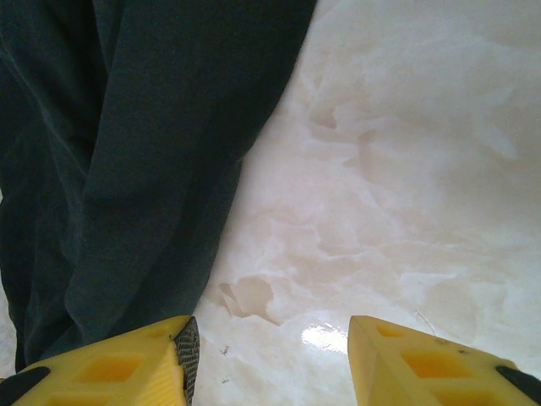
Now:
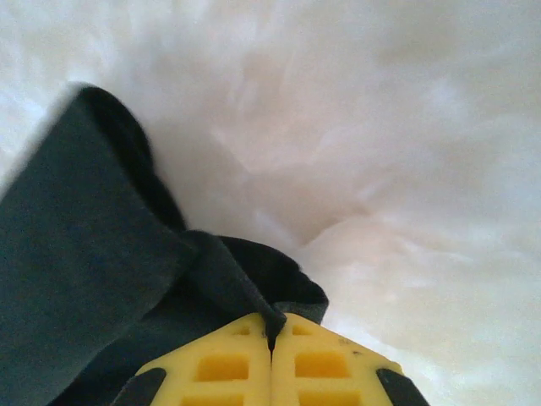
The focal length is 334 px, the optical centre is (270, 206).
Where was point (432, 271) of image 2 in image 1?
out of view
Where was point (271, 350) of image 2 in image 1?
on the gripper
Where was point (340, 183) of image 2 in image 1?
out of view
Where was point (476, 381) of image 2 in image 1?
out of view
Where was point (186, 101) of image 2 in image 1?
out of view
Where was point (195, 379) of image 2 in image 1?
on the gripper
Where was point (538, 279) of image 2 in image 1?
out of view
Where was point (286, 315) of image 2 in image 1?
on the gripper
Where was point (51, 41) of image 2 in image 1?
out of view
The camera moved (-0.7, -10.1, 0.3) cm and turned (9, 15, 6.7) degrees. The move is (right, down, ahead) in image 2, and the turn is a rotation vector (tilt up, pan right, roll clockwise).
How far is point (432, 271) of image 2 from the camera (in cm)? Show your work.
In image 1: out of view, so can't triangulate
Depth ≈ 12.8 cm
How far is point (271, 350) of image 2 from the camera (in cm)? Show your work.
In image 1: it moves with the camera, so can't triangulate
Depth ≈ 7.2 cm
